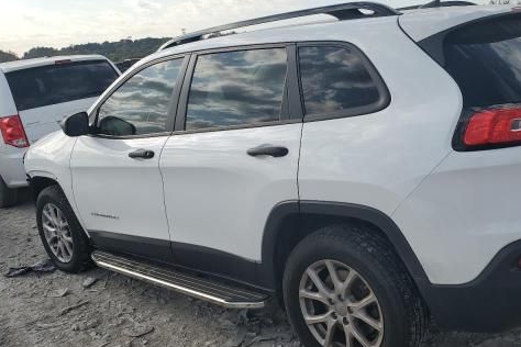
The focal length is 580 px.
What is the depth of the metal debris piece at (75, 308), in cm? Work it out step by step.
Edge pixels: (58, 314), (89, 300)
Physical span ≈ 25.0 cm
Apparent span = √((89 - 58)² + (314 - 300)²) = 34 px
Distance = focal length × physical span / apparent span = 580 × 25.0 / 34 = 426.5 cm
